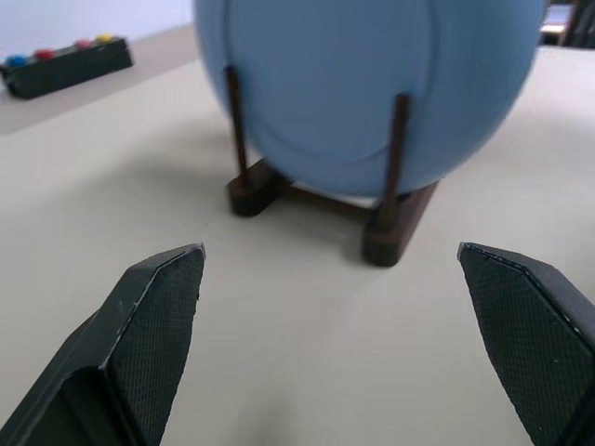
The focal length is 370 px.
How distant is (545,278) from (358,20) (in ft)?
0.457

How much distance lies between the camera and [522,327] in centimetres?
7.3

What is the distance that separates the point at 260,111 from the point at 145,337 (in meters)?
0.180

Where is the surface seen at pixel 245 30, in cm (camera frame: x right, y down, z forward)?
(-2.8, -10.4, 19.5)

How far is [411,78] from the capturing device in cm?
16.7

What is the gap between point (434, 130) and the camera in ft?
0.589

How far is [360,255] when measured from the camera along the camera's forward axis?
0.762 feet

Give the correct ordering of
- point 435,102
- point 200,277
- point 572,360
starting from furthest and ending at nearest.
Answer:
point 435,102, point 200,277, point 572,360

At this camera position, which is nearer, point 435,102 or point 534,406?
point 534,406

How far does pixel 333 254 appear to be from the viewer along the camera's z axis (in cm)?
23.4

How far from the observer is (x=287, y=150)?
233 mm

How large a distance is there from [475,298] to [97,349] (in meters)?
0.086

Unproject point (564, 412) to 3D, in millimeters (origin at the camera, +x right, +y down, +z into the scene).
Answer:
(46, 32, 62)

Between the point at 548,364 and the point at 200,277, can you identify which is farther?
the point at 200,277

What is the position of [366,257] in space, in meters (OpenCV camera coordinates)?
(0.042, 0.020, 0.222)

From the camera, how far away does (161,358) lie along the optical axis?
72 mm

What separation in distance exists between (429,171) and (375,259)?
59 millimetres

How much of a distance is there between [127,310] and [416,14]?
15.6 centimetres

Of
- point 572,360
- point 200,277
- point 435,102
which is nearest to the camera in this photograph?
point 572,360

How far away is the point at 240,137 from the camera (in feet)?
0.773

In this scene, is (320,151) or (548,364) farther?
(320,151)

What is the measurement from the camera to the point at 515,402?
0.076 metres

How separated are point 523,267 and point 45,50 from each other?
2.115 feet
